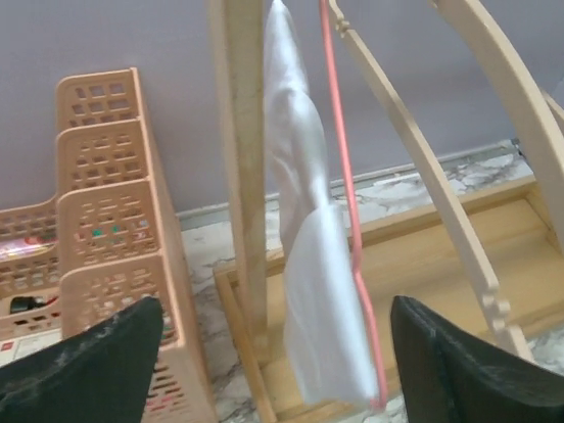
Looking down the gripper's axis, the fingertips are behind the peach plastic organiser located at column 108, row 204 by 21.1 cm.
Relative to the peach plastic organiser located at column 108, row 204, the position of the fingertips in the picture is lower.
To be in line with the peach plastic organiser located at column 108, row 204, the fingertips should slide 16.6 cm left.
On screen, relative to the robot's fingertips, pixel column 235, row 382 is lower.
